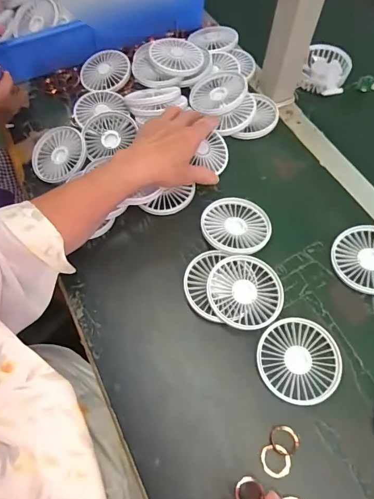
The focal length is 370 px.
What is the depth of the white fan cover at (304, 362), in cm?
40.1
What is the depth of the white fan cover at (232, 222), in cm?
47.3
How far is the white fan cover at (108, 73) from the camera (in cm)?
62.0
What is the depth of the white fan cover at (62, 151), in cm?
55.1
